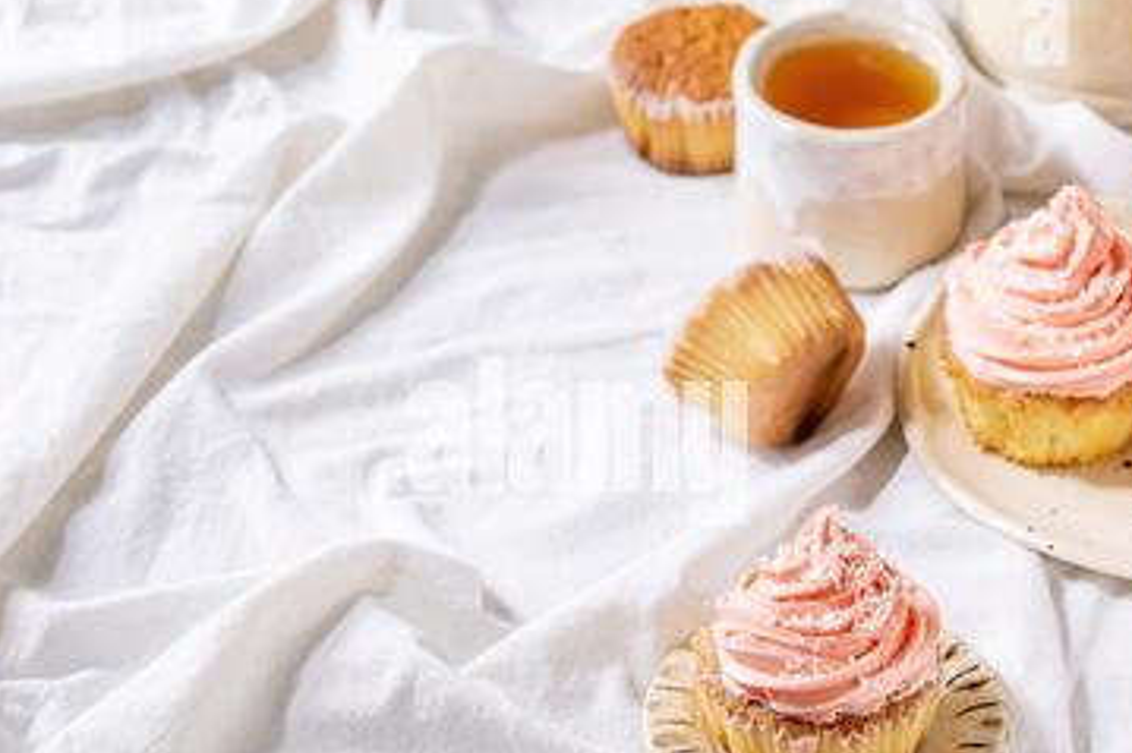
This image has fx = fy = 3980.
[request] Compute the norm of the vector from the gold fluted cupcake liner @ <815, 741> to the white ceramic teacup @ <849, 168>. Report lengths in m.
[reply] 0.26m
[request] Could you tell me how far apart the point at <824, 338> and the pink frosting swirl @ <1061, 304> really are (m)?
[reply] 0.08m
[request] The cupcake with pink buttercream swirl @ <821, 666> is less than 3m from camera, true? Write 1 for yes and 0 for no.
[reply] 1
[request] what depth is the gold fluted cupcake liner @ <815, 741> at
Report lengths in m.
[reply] 1.18m
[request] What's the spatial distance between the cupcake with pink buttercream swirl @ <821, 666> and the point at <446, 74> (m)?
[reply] 0.37m
